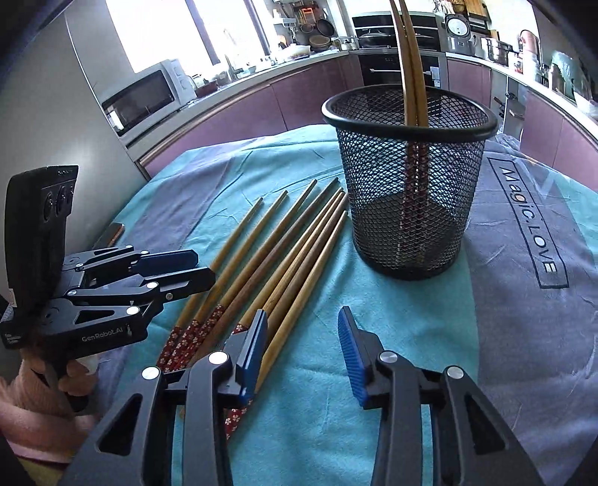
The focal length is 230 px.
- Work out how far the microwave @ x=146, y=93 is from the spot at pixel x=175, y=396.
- About 0.963 meters
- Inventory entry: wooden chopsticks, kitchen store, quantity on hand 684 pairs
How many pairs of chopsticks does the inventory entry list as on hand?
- The entry lists 684 pairs on hand.
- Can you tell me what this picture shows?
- Two black grippers are at a cloth-covered table in a kitchen, where several wooden chopsticks lie beside a black mesh basket that has more chopsticks standing in it.
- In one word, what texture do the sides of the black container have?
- Mesh
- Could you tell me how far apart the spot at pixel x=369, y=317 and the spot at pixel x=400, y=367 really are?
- About 0.060 meters
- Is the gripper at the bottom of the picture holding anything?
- No, its jaws are empty
